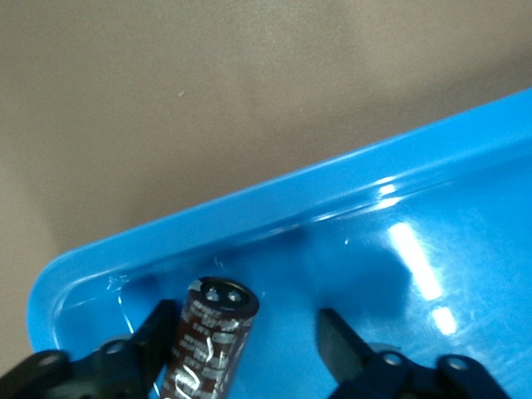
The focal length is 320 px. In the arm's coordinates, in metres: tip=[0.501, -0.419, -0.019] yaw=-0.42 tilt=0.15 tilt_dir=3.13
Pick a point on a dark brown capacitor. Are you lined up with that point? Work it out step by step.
Dark brown capacitor: pixel (213, 341)
Spot straight below the gripper: (248, 324)
Offset right in the image ≈ -0.004 m
Offset up in the image ≈ 0.017 m, ignoring height (the point only appears below the landing spot because of the viewpoint)
Image right, in the arm's axes = (cos(yaw), sin(yaw)) = (cos(-0.42), sin(-0.42)) = (0.913, -0.408)
Image up, in the arm's axes = (-sin(yaw), cos(yaw)) = (0.408, 0.913)
Move = offset right × image right + offset up × image up = -0.004 × (0.913, -0.408) + 0.017 × (0.408, 0.913) = (0.003, 0.017) m
New position = tip + move = (0.501, -0.419) + (0.003, 0.017) = (0.504, -0.402) m
Length of the move = √(0.003² + 0.017²) = 0.017 m
Lined up (within 0.02 m)? 0.017 < 0.02, so yes
